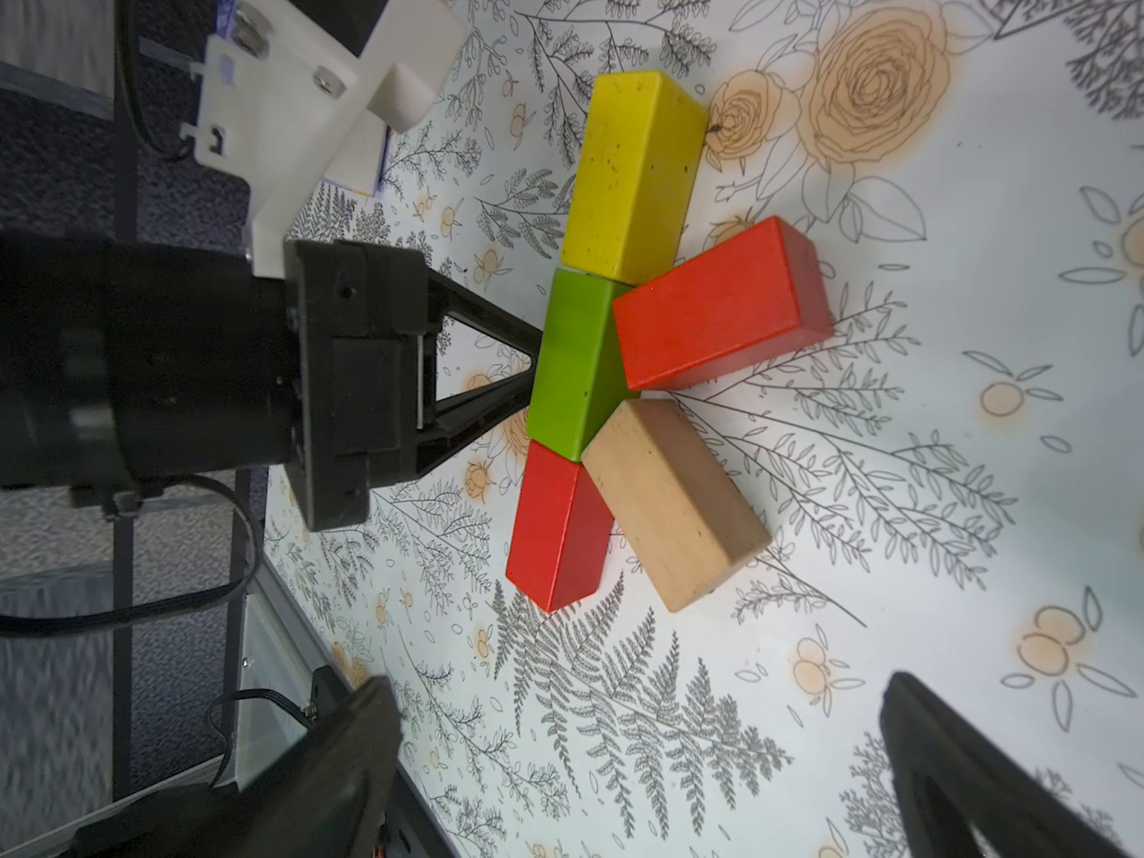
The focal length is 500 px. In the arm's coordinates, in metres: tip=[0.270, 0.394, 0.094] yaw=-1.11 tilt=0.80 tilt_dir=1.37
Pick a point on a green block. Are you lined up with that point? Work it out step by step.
Green block: at (579, 385)
Going straight down, the gripper lands at: (798, 587)
Offset right in the image ≈ -0.067 m
Offset up in the image ≈ 0.061 m
Image right, in the arm's axes = (cos(yaw), sin(yaw)) = (cos(-1.11), sin(-1.11)) = (0.445, -0.896)
Image up, in the arm's axes = (-sin(yaw), cos(yaw)) = (0.896, 0.445)
Move = offset right * image right + offset up * image up = -0.067 * (0.445, -0.896) + 0.061 * (0.896, 0.445) = (0.025, 0.087) m
Target = tip + move = (0.270, 0.394) + (0.025, 0.087) = (0.295, 0.481) m
Length of the move = sqrt(0.025^2 + 0.087^2) = 0.091 m
Lined up (within 0.02 m)? 0.091 >= 0.02, so no
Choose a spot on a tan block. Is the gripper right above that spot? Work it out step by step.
Tan block: at (693, 530)
Going straight down, the gripper lands at: (798, 587)
Offset right in the image ≈ -0.021 m
Offset up in the image ≈ 0.019 m
Image right, in the arm's axes = (cos(yaw), sin(yaw)) = (cos(-1.11), sin(-1.11)) = (0.445, -0.896)
Image up, in the arm's axes = (-sin(yaw), cos(yaw)) = (0.896, 0.445)
Move = offset right * image right + offset up * image up = -0.021 * (0.445, -0.896) + 0.019 * (0.896, 0.445) = (0.008, 0.027) m
Target = tip + move = (0.270, 0.394) + (0.008, 0.027) = (0.278, 0.421) m
Length of the move = sqrt(0.008^2 + 0.027^2) = 0.028 m
Lined up (within 0.02 m)? 0.028 >= 0.02, so no
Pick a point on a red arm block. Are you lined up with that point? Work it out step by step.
Red arm block: at (564, 517)
Going straight down, the gripper lands at: (798, 587)
Offset right in the image ≈ -0.076 m
Offset up in the image ≈ 0.015 m
Image right, in the arm's axes = (cos(yaw), sin(yaw)) = (cos(-1.11), sin(-1.11)) = (0.445, -0.896)
Image up, in the arm's axes = (-sin(yaw), cos(yaw)) = (0.896, 0.445)
Move = offset right * image right + offset up * image up = -0.076 * (0.445, -0.896) + 0.015 * (0.896, 0.445) = (-0.020, 0.075) m
Target = tip + move = (0.270, 0.394) + (-0.020, 0.075) = (0.250, 0.469) m
Length of the move = sqrt((-0.020)^2 + 0.075^2) = 0.078 m
Lined up (within 0.02 m)? 0.078 >= 0.02, so no
